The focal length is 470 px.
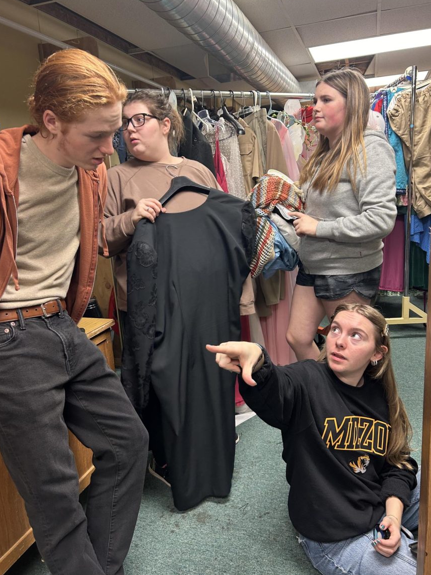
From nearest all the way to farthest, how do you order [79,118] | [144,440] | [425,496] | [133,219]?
[425,496], [79,118], [144,440], [133,219]

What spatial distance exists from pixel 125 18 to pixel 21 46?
1.02 metres

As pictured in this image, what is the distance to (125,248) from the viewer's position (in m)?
1.76

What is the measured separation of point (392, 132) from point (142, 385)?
2.66 metres

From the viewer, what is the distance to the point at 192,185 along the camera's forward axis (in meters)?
1.77

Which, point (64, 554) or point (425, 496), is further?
point (64, 554)

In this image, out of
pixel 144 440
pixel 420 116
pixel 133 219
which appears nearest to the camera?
pixel 144 440

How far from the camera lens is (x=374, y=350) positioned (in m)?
1.40

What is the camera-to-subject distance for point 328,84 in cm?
176

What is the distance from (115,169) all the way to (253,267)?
0.71 m

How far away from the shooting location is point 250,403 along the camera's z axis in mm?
1117

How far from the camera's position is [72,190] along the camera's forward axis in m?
1.20

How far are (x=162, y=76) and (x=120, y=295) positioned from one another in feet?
14.1

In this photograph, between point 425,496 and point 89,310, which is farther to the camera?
point 89,310

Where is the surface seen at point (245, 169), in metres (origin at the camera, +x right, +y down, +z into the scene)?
(0.18, -0.69, 2.75)

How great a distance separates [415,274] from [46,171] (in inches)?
128

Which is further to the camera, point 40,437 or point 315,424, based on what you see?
point 315,424

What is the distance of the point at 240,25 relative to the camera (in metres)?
3.54

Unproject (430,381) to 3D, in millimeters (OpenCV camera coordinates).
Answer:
(372, 162, 807)

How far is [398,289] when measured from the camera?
364 cm

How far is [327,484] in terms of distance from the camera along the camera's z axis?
1.33 metres

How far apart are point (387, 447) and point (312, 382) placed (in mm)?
316

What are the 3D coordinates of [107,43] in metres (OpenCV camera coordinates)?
(-0.98, -2.22, 4.23)
